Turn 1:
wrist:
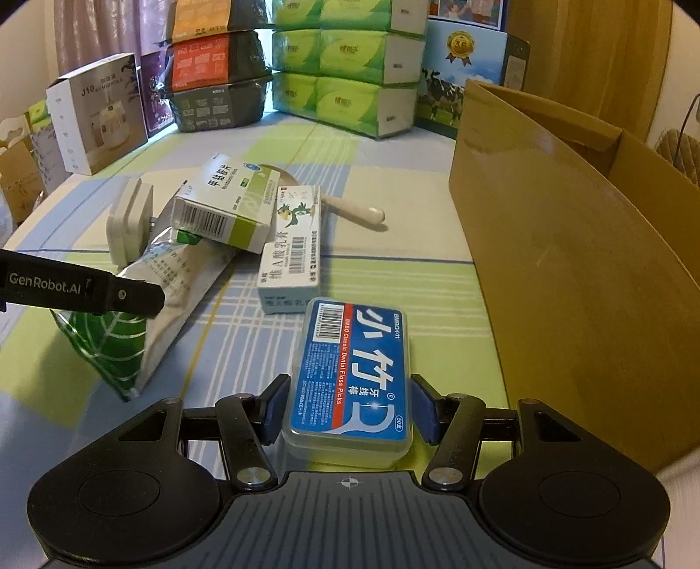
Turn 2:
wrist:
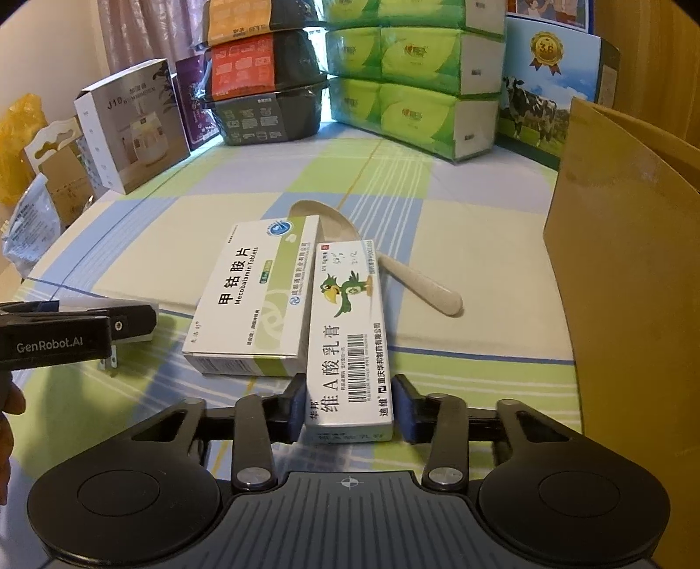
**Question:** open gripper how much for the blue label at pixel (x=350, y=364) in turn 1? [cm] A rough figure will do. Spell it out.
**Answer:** four centimetres

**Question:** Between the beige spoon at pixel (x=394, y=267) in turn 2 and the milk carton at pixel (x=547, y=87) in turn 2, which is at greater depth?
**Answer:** the milk carton

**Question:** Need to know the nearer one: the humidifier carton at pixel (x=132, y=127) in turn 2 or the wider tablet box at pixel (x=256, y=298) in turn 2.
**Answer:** the wider tablet box

